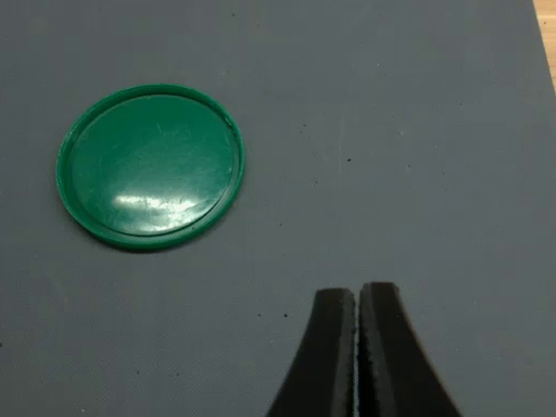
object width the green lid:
86 millimeters
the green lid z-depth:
315 millimeters
